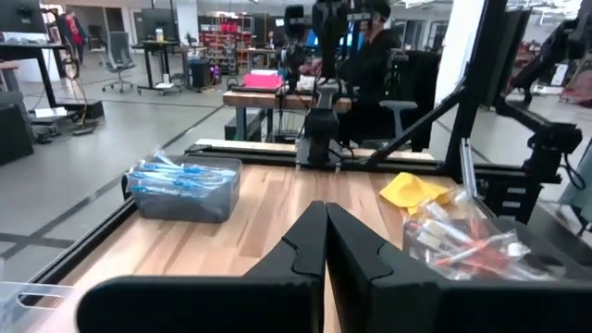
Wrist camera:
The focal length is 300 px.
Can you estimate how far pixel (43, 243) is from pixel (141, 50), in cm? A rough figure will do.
535 cm
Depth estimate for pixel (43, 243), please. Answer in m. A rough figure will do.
1.81 m
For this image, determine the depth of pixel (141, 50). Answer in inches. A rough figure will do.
237 in
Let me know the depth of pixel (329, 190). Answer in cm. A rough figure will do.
73 cm
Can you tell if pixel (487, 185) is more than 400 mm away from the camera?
yes
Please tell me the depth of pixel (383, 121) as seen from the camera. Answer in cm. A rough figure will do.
217 cm
